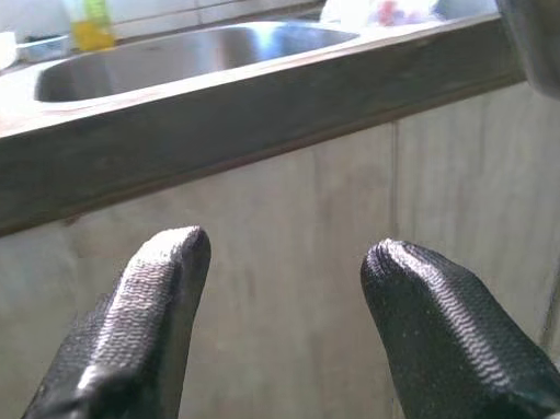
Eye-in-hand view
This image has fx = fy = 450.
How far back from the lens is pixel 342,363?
28.1 inches
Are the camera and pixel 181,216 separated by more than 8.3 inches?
yes
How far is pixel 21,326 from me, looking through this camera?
18.2 inches
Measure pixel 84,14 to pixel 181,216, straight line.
20.7 inches
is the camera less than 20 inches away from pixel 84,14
no
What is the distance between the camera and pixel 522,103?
25.1 inches
